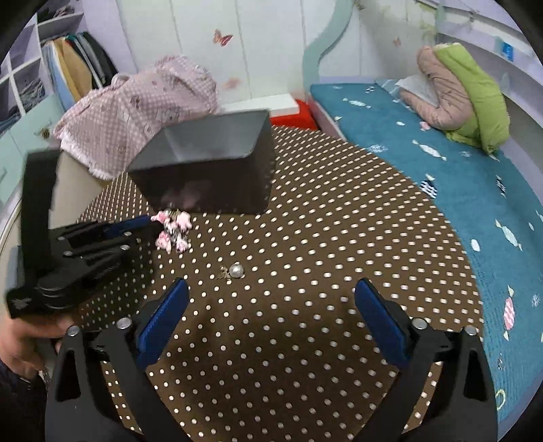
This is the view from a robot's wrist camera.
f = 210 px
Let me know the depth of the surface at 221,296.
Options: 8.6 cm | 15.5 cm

15.5 cm

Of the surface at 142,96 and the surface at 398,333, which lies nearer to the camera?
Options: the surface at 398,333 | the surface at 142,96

the surface at 398,333

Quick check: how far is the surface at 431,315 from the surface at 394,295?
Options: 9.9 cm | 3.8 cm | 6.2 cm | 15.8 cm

3.8 cm

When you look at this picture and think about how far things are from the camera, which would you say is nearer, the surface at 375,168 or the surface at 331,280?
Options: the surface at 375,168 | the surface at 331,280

the surface at 331,280

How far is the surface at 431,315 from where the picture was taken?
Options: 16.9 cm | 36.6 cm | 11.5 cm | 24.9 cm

11.5 cm

